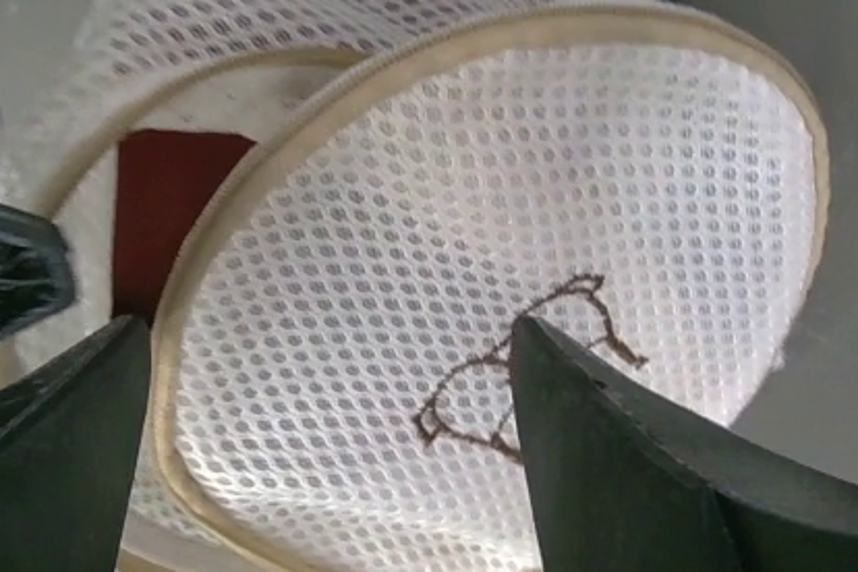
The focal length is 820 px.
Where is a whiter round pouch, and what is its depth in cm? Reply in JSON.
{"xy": [606, 173], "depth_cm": 16.5}
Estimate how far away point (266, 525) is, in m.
0.180
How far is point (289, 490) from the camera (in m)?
0.177
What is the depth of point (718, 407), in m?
0.198
